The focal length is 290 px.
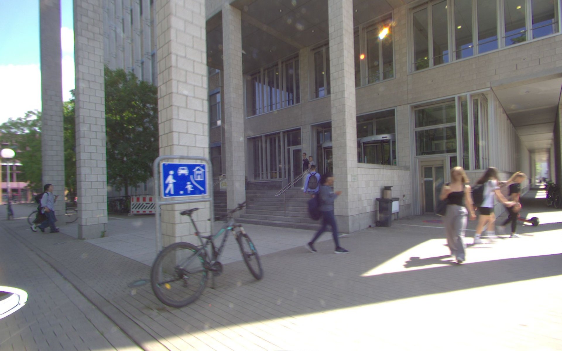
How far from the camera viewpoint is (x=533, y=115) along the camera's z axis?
15558 mm

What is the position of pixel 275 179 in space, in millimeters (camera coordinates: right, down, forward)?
(-345, -69, 17874)

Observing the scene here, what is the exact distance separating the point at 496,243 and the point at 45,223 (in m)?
13.6

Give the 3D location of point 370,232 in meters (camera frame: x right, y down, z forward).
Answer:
(2.61, 1.46, 8.43)

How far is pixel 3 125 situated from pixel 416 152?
54245mm

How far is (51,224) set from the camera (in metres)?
9.96

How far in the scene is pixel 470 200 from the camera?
512 cm

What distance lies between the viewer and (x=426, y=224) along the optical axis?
9883mm

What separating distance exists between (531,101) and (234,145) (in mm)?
13100

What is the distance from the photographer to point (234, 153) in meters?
12.2

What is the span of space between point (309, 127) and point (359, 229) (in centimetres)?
847

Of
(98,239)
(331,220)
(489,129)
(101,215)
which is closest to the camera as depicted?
(331,220)

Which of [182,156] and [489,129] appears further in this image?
[489,129]

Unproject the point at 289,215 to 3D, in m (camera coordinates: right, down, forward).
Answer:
(0.29, 1.28, 10.91)

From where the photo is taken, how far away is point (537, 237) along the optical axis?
294 inches

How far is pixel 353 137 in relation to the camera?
28.9ft

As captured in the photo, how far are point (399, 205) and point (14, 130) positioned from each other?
57.2m

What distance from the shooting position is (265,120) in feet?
60.8

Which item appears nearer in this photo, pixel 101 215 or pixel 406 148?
pixel 101 215

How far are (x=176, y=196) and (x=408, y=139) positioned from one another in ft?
37.5

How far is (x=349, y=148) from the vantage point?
8.60 m

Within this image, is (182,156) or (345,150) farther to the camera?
(345,150)

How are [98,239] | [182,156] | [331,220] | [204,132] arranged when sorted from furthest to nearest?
[98,239] > [331,220] > [204,132] > [182,156]
